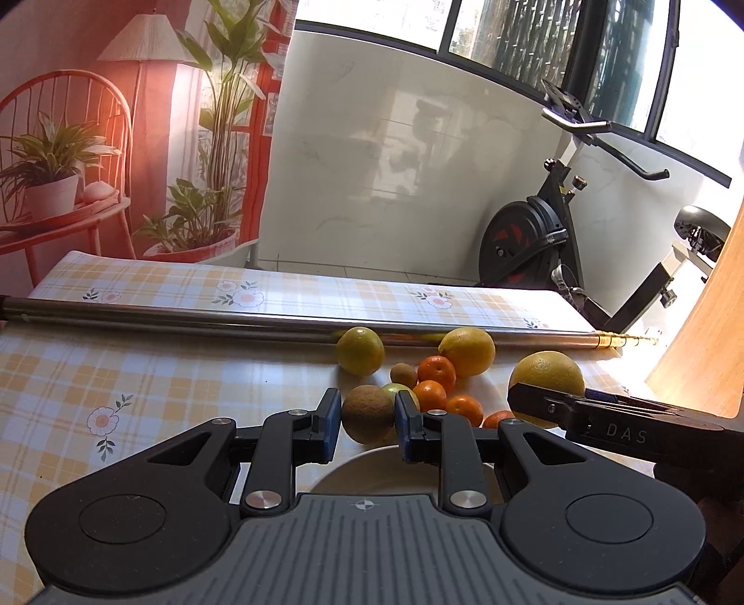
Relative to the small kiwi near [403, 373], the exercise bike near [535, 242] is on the right in the image.
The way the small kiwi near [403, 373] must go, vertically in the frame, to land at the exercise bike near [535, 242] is up.
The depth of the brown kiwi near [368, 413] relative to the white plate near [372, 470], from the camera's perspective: closer.
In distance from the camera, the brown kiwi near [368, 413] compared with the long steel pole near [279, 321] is closer.
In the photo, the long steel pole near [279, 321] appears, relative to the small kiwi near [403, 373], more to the left.
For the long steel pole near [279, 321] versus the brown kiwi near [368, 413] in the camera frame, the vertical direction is up.
